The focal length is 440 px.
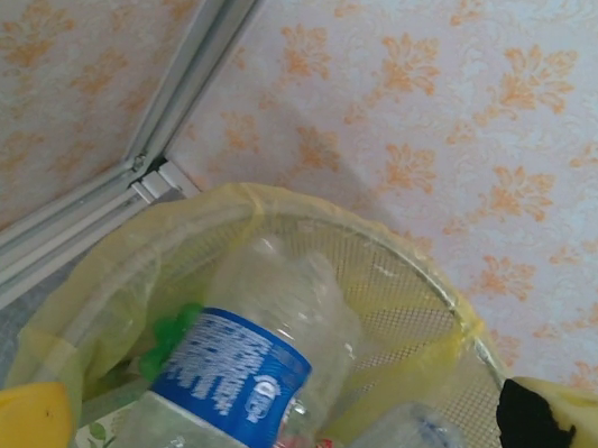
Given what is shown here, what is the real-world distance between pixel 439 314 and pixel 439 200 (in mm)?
186

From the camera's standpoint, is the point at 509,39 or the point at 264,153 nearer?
the point at 509,39

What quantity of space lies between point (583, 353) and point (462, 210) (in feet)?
0.611

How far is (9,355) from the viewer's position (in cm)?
35.6

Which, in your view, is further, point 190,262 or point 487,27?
point 487,27

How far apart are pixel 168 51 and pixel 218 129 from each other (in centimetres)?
11.2

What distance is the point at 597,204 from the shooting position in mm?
361

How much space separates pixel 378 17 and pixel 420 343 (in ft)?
0.839

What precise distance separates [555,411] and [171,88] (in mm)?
458

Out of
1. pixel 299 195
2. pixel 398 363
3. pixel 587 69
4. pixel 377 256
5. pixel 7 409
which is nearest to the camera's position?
pixel 7 409

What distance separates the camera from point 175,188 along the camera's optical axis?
54.6 cm

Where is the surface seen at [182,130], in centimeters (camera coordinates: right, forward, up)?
(-14.0, 52.7, 11.2)

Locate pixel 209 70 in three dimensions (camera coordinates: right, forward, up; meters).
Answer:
(-0.092, 0.452, 0.157)

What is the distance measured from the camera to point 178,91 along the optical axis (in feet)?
1.524

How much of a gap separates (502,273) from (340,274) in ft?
0.788

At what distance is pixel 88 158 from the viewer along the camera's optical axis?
462 millimetres

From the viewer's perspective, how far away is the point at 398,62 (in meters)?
0.374

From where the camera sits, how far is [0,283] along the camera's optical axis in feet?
1.251

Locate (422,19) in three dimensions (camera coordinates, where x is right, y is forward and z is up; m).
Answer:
(0.095, 0.348, 0.157)

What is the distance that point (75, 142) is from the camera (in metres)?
0.409

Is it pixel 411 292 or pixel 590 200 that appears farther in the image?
pixel 590 200

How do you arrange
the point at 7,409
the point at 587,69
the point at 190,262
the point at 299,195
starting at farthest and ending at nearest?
1. the point at 587,69
2. the point at 299,195
3. the point at 190,262
4. the point at 7,409

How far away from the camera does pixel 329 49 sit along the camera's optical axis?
396 millimetres
